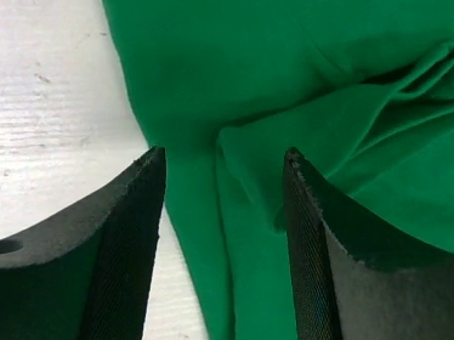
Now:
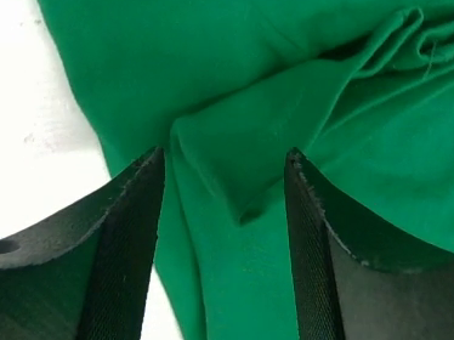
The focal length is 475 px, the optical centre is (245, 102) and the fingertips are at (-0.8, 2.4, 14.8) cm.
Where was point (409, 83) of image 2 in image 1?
[447, 109]
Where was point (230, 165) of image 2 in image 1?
[269, 177]
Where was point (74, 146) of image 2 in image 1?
[127, 150]
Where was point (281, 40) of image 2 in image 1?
[326, 63]
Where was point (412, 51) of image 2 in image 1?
[451, 82]
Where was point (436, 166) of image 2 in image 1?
out of view
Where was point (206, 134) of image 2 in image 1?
[249, 146]
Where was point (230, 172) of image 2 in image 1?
[269, 183]
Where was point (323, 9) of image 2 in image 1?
[371, 38]
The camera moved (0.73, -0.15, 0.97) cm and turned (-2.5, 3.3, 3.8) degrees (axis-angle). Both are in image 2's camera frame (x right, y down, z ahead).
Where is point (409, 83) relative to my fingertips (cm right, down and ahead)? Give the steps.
In image 1: (447, 109)
Lens distortion: small
With the camera's turn undone = (447, 109) rotated by (2.5, -3.3, -3.8) degrees = (415, 76)
Shift in y = 76 - 83 = -7 px, too small to triangulate
Depth ~ 18.6 cm
Right of the camera = (x - centre x) * depth / focal length = (409 - 245) * 18.6 / 475 = 6.4 cm
Down from the camera = (y - centre y) * depth / focal length = (83 - 102) * 18.6 / 475 = -0.7 cm
From the fingertips = (right, down, depth) - fingertips = (6.4, -0.7, 18.6) - (-0.8, 2.4, 14.8) = (7.2, -3.1, 3.8) cm
Would closing now pinch that exact spot? no
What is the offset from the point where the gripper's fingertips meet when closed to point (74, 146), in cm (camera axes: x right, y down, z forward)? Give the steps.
In image 1: (127, 150)
Lens distortion: small
With the camera's turn undone = (127, 150) rotated by (2.5, -3.3, -3.8) degrees = (101, 138)
Shift in x = 101 - 74 = 27 px
Pixels from centre = 101 - 245 = -144 px
Depth = (focal length * move right - pixels from centre * move ahead) / shift = (475 * 0.73 - (-144) * 0.97) / 27 = (346.75 - (-139.68)) / 27 = 486.43 / 27 = 18.0 cm
Right of the camera = (x - centre x) * depth / focal length = (74 - 245) * 18.0 / 475 = -6.5 cm
Down from the camera = (y - centre y) * depth / focal length = (146 - 102) * 18.0 / 475 = 1.7 cm
From the fingertips = (right, down, depth) - fingertips = (-6.5, 1.7, 18.0) - (-0.8, 2.4, 14.8) = (-5.7, -0.7, 3.2) cm
Would closing now pinch that exact spot? no
